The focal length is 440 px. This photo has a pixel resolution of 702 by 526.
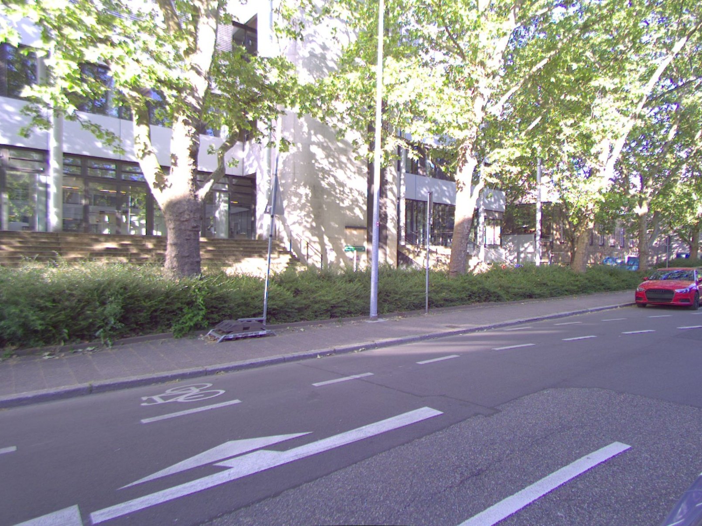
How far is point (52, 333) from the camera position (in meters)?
6.86

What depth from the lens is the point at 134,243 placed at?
14935 mm

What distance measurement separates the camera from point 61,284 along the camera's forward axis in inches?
289

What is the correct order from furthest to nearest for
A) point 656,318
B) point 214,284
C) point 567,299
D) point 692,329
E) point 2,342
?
point 567,299 > point 656,318 > point 692,329 > point 214,284 > point 2,342

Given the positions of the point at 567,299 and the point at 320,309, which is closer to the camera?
the point at 320,309

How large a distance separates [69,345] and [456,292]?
31.5 ft

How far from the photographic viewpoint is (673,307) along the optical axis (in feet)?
46.8

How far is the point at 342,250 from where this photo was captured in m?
20.2

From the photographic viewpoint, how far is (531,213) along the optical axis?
42775 mm

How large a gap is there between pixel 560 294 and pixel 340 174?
417 inches

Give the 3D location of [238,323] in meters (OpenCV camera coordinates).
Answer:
(-2.02, 1.05, 7.94)

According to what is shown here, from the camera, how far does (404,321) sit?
404 inches

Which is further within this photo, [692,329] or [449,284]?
[449,284]

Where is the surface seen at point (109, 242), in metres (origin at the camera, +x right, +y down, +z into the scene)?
(-7.88, -0.65, 14.50)

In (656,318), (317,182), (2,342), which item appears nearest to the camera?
(2,342)

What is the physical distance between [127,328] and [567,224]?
41112mm

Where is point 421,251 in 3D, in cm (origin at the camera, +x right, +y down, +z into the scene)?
(381, -57, 2315)

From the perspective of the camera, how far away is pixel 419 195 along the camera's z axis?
30249 millimetres

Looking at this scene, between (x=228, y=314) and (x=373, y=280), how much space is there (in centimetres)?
355

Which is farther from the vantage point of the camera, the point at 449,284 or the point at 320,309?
the point at 449,284

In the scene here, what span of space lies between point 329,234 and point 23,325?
45.5 ft

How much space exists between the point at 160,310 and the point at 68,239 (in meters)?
8.46

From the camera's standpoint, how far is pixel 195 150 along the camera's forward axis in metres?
8.67
